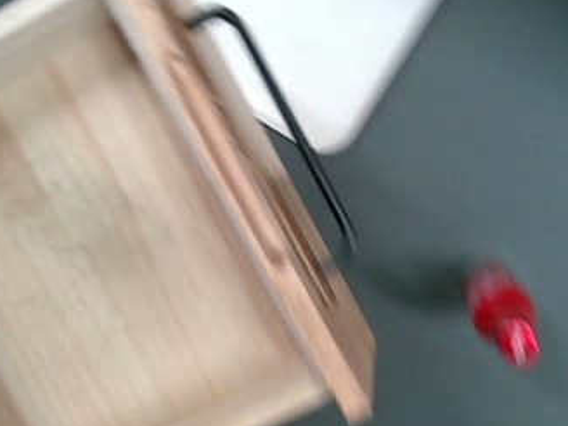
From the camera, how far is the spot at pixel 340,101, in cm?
roughly 64.4 cm
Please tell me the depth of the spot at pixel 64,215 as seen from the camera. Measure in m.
roughly 0.419 m
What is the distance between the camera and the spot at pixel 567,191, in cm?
roughly 61.7 cm
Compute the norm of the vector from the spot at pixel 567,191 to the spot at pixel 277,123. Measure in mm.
roughly 284 mm
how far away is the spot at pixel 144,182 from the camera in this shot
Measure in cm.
roughly 41.3 cm
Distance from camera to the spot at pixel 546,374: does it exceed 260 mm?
yes
